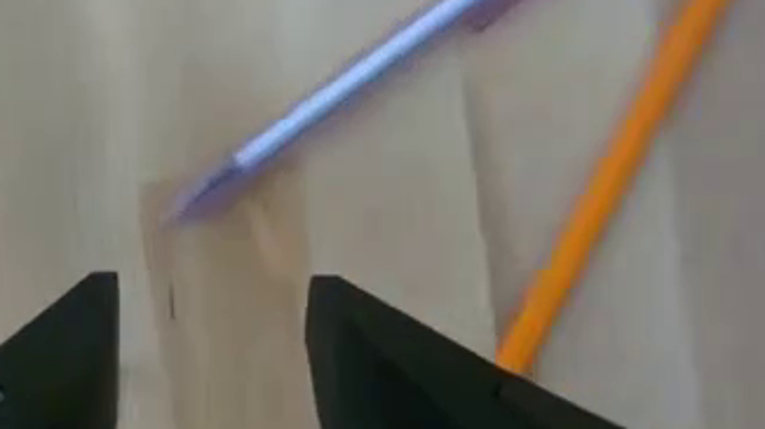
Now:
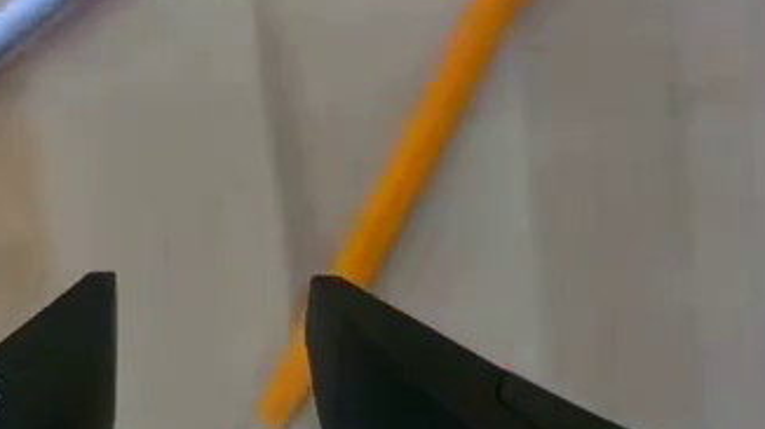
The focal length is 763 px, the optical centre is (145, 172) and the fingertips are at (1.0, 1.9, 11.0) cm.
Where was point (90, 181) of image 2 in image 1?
[345, 240]
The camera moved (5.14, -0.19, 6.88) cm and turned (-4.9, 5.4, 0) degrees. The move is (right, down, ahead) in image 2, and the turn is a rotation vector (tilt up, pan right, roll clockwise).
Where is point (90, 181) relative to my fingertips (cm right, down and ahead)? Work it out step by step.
Same point in image 1: (345, 240)
Lens distortion: small
Corrected for the turn = (345, 240) rotated by (4.9, -5.4, 0) degrees = (269, 174)
Shift in x = 269 - 90 = 179 px
Pixels from centre = 269 - 145 = 124 px
Depth = (focal length * move right - pixels from centre * move ahead) / shift = (763 * 5.14 - 124 * 6.88) / 179 = (3921.82 - 853.12) / 179 = 3068.7 / 179 = 17.1 cm
Right of the camera = (x - centre x) * depth / focal length = (90 - 145) * 17.1 / 763 = -1.2 cm
Down from the camera = (y - centre y) * depth / focal length = (181 - 172) * 17.1 / 763 = 0.2 cm
Offset = (right, down, depth) - fingertips = (-1.2, 0.2, 17.1) - (1.0, 1.9, 11.0) = (-2.2, -1.7, 6.1) cm
Between the fingers? no
